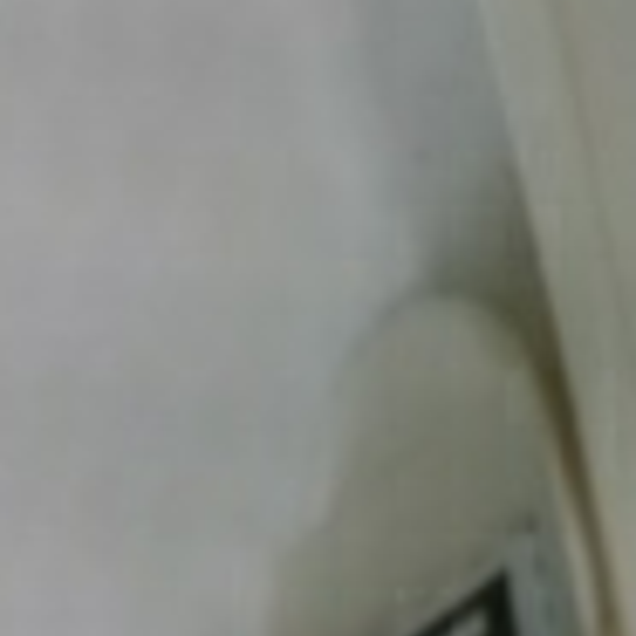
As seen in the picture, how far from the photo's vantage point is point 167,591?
0.15 m

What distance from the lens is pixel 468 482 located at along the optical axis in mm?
111

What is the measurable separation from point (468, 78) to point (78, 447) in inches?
2.24

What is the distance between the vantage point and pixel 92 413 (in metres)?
0.14

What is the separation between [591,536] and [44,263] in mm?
70

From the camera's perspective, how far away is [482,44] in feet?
0.44

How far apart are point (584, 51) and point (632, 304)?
0.02m

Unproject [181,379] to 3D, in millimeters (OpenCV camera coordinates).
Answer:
(-17, 4, 143)

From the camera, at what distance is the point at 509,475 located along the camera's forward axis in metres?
0.11

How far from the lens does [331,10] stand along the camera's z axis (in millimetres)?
134

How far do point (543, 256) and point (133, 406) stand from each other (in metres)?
0.06

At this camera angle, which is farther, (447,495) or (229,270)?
(229,270)

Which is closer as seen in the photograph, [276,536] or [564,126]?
[564,126]

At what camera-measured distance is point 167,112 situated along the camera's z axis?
0.14m

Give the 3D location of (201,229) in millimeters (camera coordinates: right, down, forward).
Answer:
(-14, -6, 139)

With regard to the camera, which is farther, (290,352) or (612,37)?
(290,352)

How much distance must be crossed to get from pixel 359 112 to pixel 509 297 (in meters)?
0.02

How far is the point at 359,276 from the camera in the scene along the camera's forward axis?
13.9 centimetres

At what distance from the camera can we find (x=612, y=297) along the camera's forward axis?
113 millimetres

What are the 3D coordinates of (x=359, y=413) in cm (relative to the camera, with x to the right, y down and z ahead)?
(0.5, 0.7, 13.2)

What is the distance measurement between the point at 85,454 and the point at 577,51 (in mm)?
71
